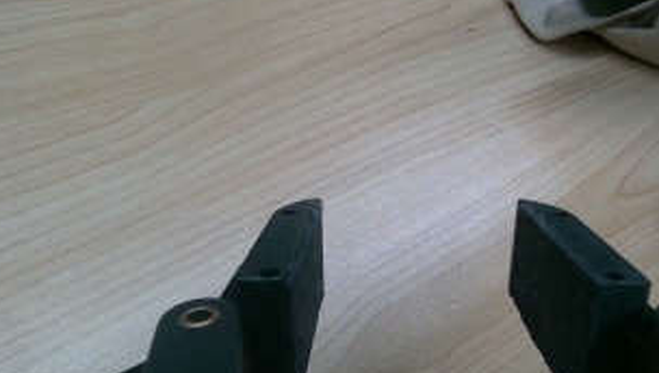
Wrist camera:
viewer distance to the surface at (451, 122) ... 193 millimetres
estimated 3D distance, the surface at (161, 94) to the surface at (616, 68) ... 207 millimetres
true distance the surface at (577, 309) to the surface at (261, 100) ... 154 millimetres
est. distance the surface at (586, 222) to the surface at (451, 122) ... 65 millimetres
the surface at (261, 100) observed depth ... 198 millimetres
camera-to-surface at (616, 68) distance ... 216 millimetres
